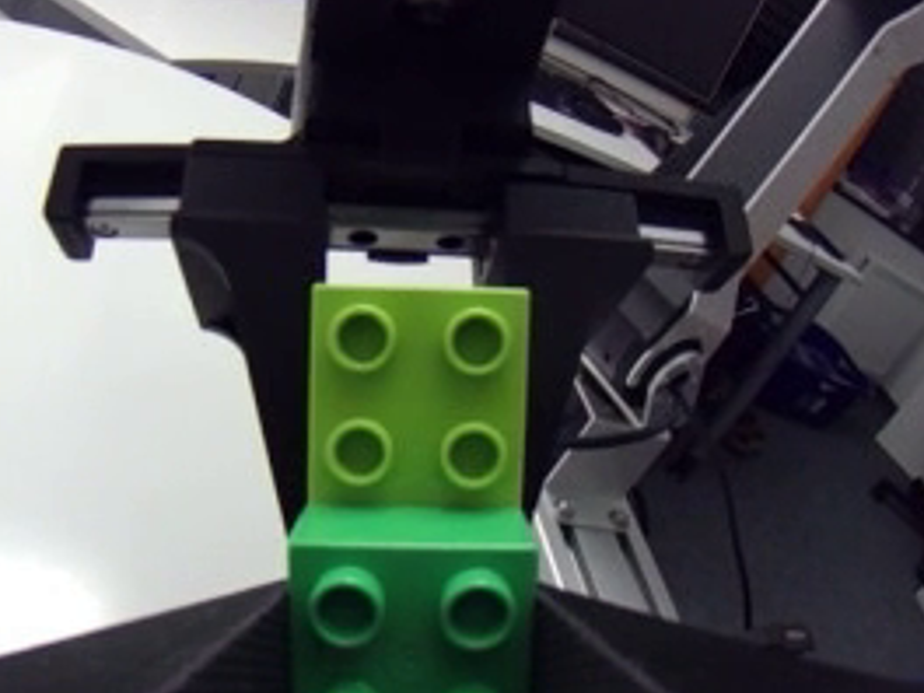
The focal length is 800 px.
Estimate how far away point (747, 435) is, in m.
2.358
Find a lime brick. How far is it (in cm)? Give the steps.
Position in the image: (414, 344)
Edges: (309, 395), (522, 399)
Apparent size = √((522 - 309)² + (399 - 395)²) = 213 px
Real size ≈ 3.0 cm
Distance = focal length · real size / apparent size = 800 · 3.0 / 213 = 11.3 cm
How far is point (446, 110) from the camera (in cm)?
15.7
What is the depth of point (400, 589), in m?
0.094
